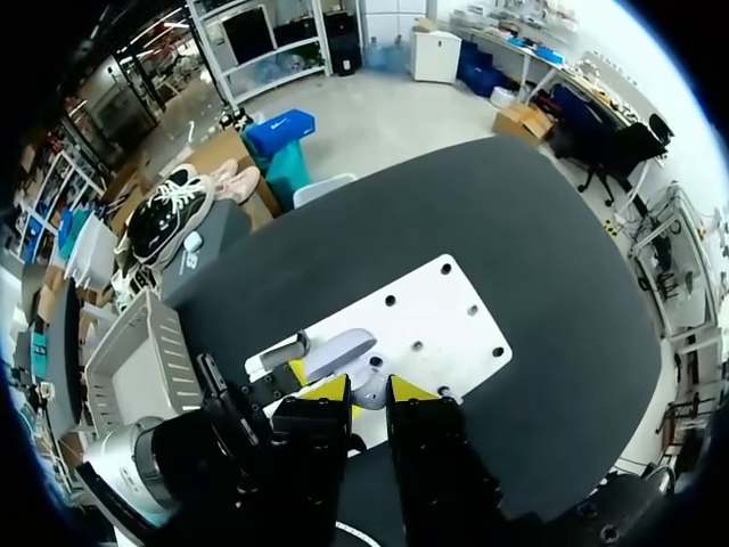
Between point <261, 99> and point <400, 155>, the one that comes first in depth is point <400, 155>.
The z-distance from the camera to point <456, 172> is 35.6 cm.
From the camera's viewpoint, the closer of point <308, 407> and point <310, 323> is point <308, 407>.
